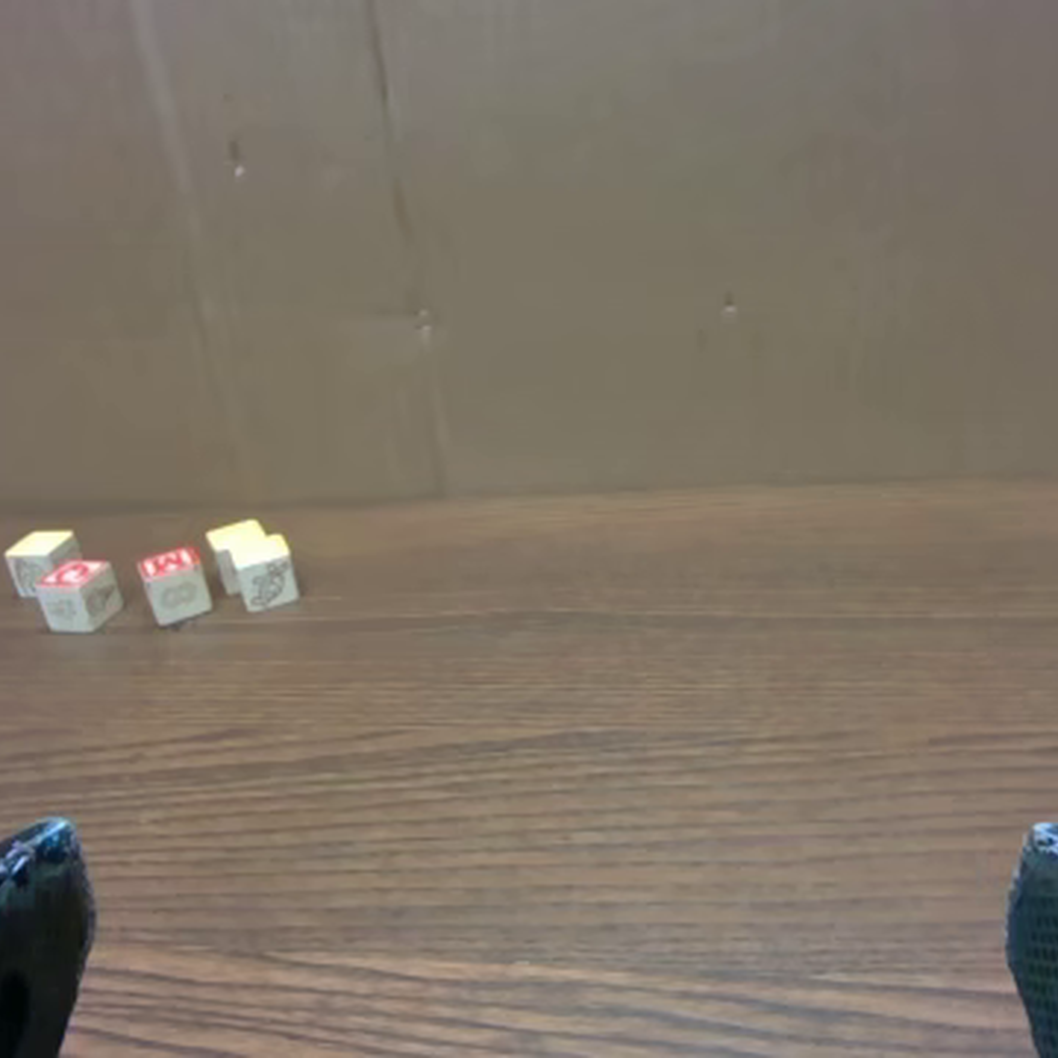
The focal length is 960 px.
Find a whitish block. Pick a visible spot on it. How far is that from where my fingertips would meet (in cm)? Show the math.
Where the fingertips would meet: at (542, 875), depth ≈ 9.5 cm
Whitish block: at (45, 548), depth ≈ 56.3 cm
Ahead = object depth − fingertip depth = 56.3 − 9.5 = 46.8 cm
Right of the fingertips ≈ -29.6 cm
Down from the fingertips ≈ -2.1 cm
Total distance = √(ahead² + right² + down²) = √(46.8² + (-29.6)² + (-2.1)²) = 55.4 cm
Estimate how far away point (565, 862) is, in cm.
34.2
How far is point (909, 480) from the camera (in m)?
0.596
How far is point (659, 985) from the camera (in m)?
0.293
